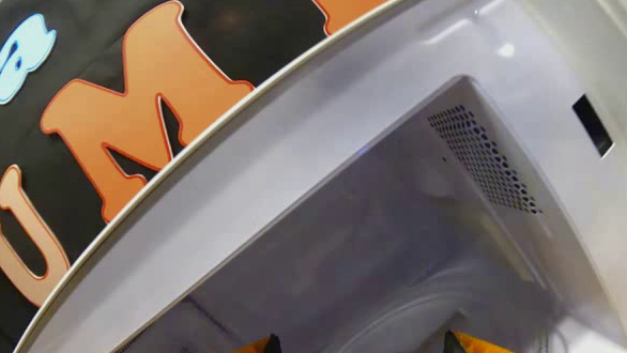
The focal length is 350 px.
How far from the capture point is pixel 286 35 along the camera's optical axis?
1.668ft

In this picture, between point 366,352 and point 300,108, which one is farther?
point 366,352

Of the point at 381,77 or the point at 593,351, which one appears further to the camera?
the point at 593,351

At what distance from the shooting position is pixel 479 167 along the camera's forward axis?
0.437 feet

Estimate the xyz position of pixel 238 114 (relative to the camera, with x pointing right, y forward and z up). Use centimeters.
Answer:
(-1.8, 8.0, 1.7)

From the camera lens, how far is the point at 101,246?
3.18 inches

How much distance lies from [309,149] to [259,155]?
12mm

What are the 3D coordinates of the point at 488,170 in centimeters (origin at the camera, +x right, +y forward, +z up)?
(7.2, 12.8, 0.3)

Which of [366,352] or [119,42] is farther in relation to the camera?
[119,42]

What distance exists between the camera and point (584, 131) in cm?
8.4

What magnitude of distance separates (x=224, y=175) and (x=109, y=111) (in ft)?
1.845

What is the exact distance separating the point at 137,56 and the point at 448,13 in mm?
583

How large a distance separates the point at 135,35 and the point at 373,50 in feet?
1.970

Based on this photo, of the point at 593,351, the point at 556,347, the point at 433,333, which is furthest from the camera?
the point at 433,333

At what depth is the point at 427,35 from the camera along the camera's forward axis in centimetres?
7.9

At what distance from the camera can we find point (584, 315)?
4.99 inches

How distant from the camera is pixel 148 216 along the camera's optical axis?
81 mm

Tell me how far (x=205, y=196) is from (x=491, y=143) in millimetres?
95

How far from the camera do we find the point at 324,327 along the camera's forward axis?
34.2 cm

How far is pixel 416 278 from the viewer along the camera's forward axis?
1.101 ft

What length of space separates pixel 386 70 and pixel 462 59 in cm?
2.3

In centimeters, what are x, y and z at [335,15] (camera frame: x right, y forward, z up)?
(2.8, 50.8, 30.4)

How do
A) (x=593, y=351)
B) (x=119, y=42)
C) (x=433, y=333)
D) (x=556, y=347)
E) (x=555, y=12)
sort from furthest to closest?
(x=119, y=42) > (x=433, y=333) > (x=556, y=347) > (x=593, y=351) > (x=555, y=12)
